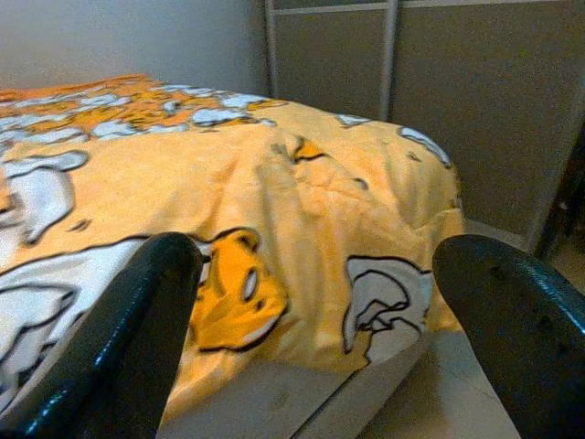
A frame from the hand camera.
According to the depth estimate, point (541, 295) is 68 mm from the camera.
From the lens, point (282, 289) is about 340 mm away.
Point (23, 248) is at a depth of 412 mm.
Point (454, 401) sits 846 mm from the camera.
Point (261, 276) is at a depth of 339 mm.
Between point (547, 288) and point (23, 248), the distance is 488 mm.
